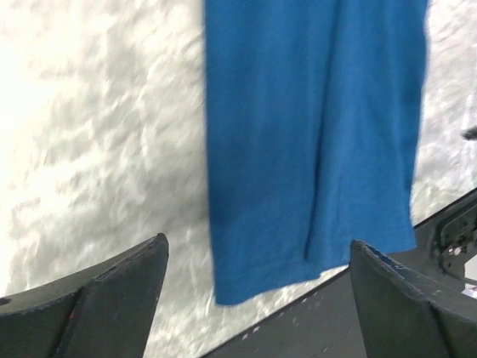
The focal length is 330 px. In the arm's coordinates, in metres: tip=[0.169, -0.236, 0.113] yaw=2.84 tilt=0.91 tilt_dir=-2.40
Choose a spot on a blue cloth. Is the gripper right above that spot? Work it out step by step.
Blue cloth: pixel (316, 80)
Where the gripper would land: (182, 214)
Offset right in the picture ≈ 0.108 m
Offset up in the picture ≈ 0.104 m
Picture right, in the arm's axes = (cos(yaw), sin(yaw)) = (cos(2.84), sin(2.84)) = (-0.955, 0.297)
Picture up, in the arm's axes = (-sin(yaw), cos(yaw)) = (-0.297, -0.955)
Move = offset right × picture right + offset up × picture up = 0.108 × (-0.955, 0.297) + 0.104 × (-0.297, -0.955) = (-0.134, -0.067) m
New position = tip + move = (0.169, -0.236) + (-0.134, -0.067) = (0.035, -0.303) m
Distance to move = √((-0.134)² + (-0.067)²) = 0.150 m
Lined up (within 0.02 m)? 0.150 ≥ 0.02, so no
